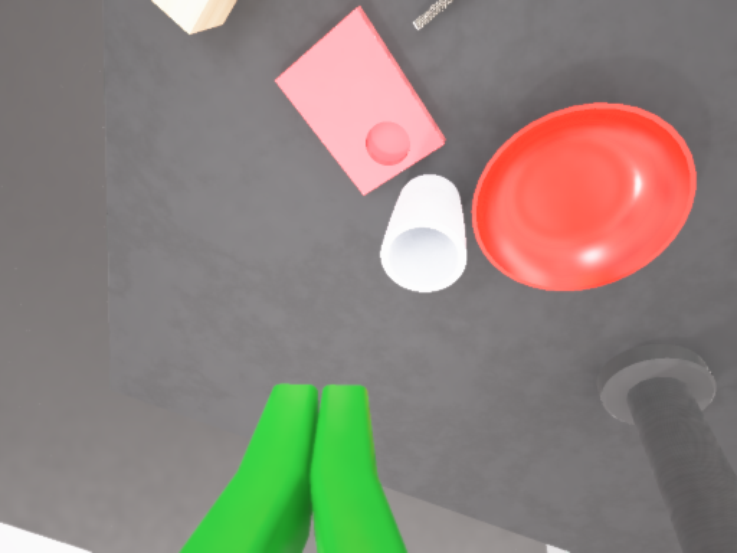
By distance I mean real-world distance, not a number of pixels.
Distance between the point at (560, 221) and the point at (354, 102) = 172 millimetres
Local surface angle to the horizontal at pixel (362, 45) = 0°
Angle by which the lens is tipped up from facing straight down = 37°
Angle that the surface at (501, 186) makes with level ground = 35°
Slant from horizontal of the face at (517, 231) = 27°
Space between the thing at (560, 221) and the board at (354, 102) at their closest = 33 millimetres
